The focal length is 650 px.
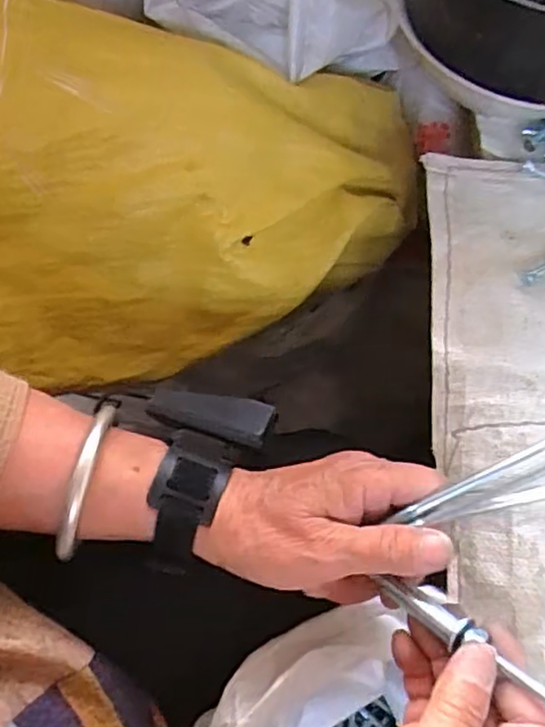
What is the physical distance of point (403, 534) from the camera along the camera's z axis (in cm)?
30.7

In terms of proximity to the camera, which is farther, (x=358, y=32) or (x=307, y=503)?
(x=358, y=32)

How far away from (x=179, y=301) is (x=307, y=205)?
12.1 centimetres

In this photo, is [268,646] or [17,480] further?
[268,646]

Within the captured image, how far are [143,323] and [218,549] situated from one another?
0.223m

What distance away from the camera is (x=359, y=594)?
0.335 meters

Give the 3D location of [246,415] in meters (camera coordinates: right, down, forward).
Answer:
(-0.014, 0.029, 0.370)

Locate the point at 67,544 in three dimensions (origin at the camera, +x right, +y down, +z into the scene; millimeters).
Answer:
(-101, 89, 335)

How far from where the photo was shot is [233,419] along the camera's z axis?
369 millimetres

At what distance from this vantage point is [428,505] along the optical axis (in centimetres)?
31.8

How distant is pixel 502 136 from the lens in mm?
499

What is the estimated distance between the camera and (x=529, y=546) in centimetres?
36.2

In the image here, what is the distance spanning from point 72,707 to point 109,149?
1.061ft

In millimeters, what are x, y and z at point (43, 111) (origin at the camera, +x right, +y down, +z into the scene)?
(-141, -156, 399)

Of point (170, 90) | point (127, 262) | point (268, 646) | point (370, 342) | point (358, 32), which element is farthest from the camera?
point (370, 342)

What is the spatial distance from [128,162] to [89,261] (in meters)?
0.078

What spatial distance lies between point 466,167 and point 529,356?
16.1 centimetres

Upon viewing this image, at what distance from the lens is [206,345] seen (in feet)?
1.679

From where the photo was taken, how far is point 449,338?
401mm

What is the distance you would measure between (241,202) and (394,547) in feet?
0.877

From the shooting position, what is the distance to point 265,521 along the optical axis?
31.8 cm

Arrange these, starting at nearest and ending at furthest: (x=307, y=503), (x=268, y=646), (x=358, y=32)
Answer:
(x=307, y=503), (x=268, y=646), (x=358, y=32)

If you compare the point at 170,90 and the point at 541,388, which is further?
the point at 170,90
